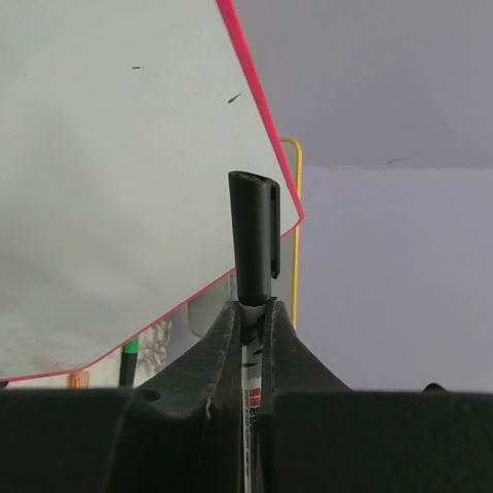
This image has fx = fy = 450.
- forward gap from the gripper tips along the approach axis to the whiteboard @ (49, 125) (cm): 6.1
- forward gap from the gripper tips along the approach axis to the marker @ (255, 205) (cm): 0.8
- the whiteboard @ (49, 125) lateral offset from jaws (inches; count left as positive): +3.0
